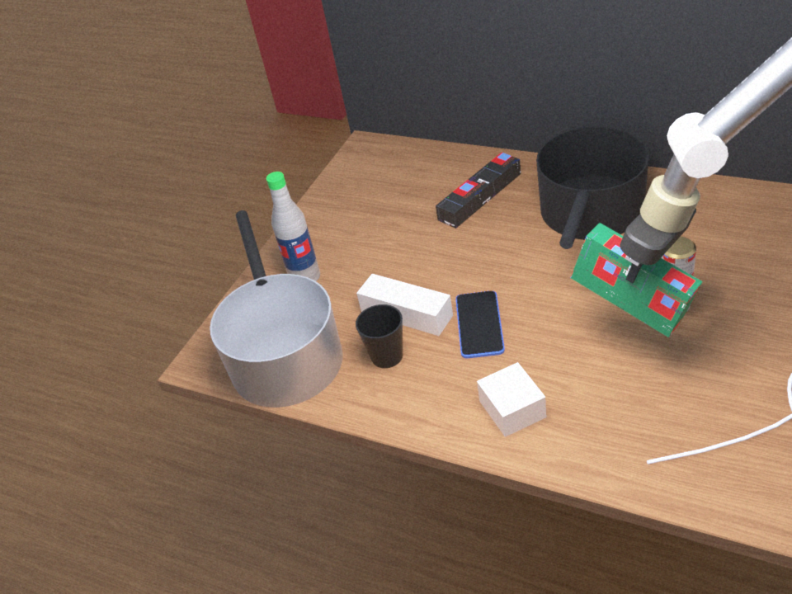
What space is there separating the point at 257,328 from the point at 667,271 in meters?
0.707

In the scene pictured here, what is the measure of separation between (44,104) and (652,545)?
11.328ft

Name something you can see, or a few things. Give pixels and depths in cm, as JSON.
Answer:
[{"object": "bottle", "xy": [291, 231], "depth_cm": 154.4}, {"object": "block", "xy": [408, 302], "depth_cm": 148.6}]

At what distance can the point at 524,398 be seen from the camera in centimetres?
130.1

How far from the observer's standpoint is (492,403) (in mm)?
1304

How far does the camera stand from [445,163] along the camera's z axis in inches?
72.80

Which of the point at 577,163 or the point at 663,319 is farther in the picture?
the point at 577,163

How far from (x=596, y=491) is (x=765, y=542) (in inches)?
8.78

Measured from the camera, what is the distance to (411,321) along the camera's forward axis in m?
1.499

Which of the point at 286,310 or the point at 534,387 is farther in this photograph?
the point at 286,310

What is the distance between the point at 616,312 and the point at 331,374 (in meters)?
0.487

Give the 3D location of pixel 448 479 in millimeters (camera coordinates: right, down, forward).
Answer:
(137, 479, 2296)

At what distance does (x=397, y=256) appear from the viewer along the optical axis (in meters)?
1.656

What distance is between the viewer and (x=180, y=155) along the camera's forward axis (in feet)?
12.002

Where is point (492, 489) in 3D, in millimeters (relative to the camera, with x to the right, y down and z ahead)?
(249, 495, 2254)

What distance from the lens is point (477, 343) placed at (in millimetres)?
1452

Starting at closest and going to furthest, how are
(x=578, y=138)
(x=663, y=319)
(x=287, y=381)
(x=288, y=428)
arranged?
(x=663, y=319), (x=287, y=381), (x=578, y=138), (x=288, y=428)

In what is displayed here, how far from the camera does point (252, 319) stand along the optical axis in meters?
1.529
